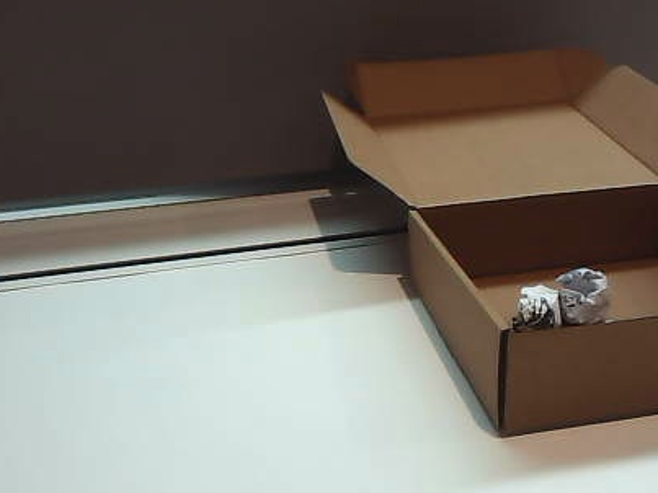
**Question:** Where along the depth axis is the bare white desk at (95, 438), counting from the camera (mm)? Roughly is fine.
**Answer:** about 401 mm

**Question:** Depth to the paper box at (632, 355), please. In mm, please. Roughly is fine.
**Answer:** about 365 mm

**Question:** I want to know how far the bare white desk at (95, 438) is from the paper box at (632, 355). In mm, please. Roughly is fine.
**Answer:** about 284 mm

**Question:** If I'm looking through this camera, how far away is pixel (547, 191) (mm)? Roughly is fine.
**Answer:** about 563 mm

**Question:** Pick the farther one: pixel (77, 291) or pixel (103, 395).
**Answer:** pixel (77, 291)

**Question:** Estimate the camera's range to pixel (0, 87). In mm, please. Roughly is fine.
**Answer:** about 681 mm

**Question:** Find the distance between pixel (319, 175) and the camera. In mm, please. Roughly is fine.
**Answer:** about 769 mm

